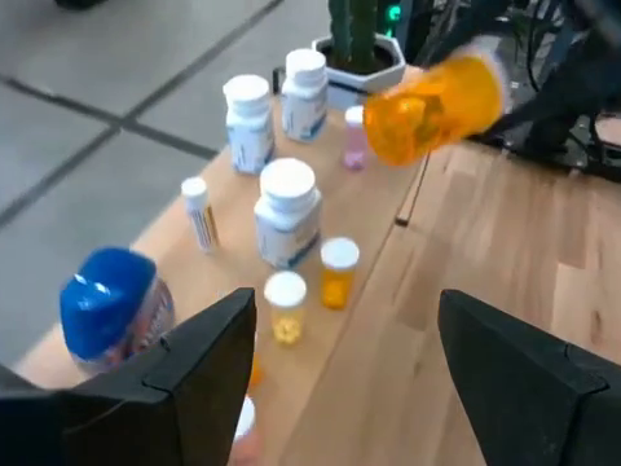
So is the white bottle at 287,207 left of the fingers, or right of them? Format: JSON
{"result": "left"}
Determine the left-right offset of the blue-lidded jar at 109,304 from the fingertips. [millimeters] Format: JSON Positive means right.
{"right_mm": -125}
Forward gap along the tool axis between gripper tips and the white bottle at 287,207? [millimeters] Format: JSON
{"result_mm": 184}
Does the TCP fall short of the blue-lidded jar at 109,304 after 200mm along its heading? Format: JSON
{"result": false}
